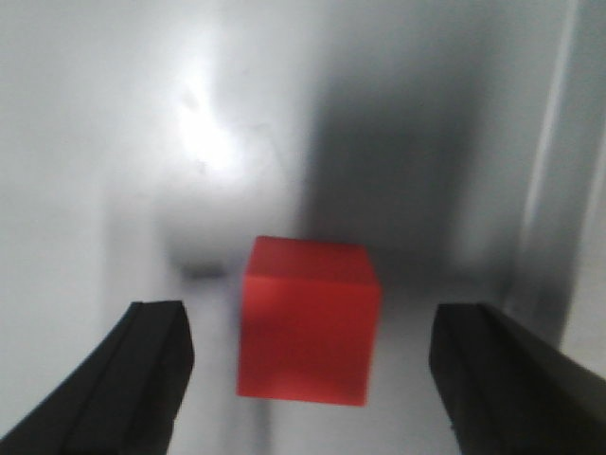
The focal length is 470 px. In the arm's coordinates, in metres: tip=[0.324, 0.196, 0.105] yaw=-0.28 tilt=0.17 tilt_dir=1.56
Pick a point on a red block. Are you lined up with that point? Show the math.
Red block: pixel (312, 293)
Spot straight below the gripper: (304, 325)
Gap right in the image ≈ 0.003 m
Gap up in the image ≈ 0.009 m
Image right, in the arm's axes = (cos(yaw), sin(yaw)) = (cos(-0.28), sin(-0.28)) = (0.961, -0.276)
Image up, in the arm's axes = (-sin(yaw), cos(yaw)) = (0.276, 0.961)
Move = gap right × image right + gap up × image up = 0.003 × (0.961, -0.276) + 0.009 × (0.276, 0.961) = (0.005, 0.008) m
Target = tip + move = (0.324, 0.196) + (0.005, 0.008) = (0.329, 0.204) m
Distance to move = √(0.005² + 0.008²) = 0.009 m
Lined up (within 0.02 m)? 0.009 < 0.02, so yes
